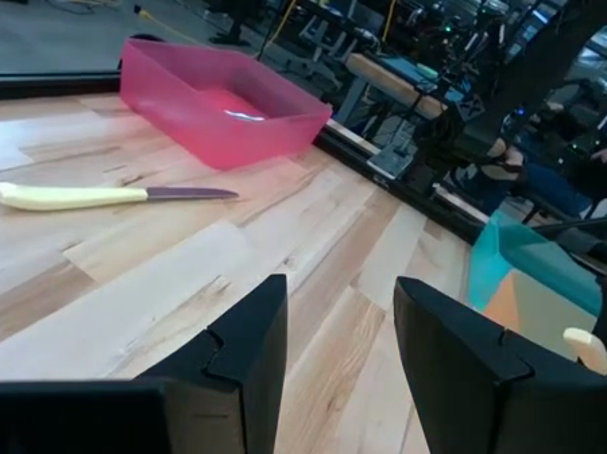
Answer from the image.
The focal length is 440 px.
Q1. what is distance of the knife near (31, 198) to the camera
Tell me briefly.
A1. Somewhere near 30.2 cm.

Q2. In this wrist-cam shot, is the knife near (31, 198) on the left or the right side of the fingers? Tell me briefly.
A2. From what I can see, left.

